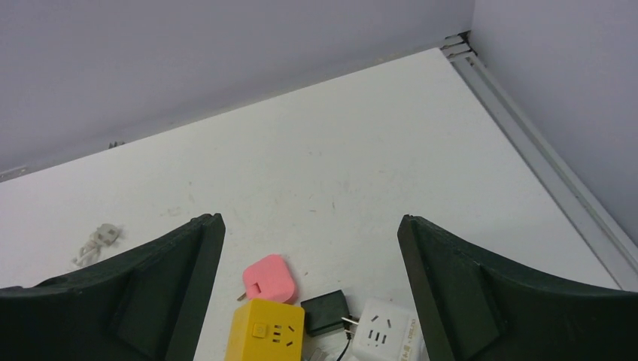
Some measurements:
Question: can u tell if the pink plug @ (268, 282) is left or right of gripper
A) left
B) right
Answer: A

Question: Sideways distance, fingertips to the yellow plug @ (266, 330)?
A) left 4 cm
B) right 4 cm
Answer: A

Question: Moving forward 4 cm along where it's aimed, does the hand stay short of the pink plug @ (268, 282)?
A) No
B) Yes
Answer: B

